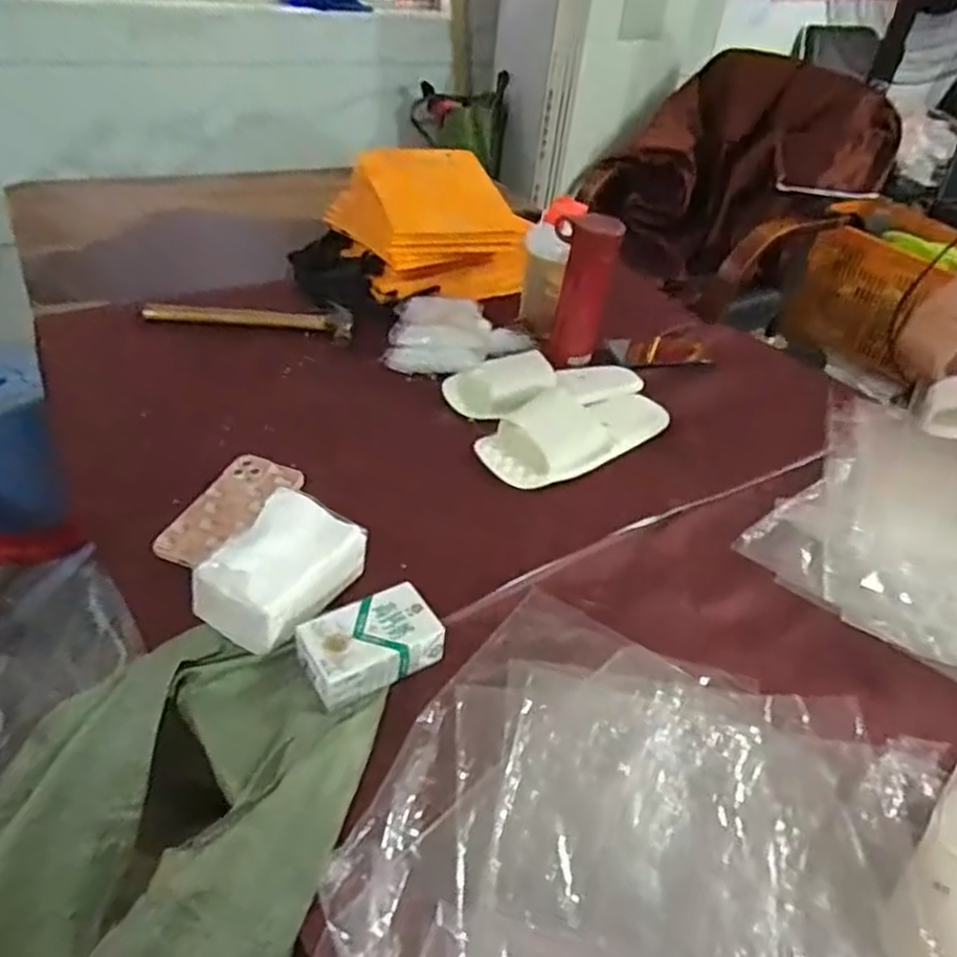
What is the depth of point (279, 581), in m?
0.61
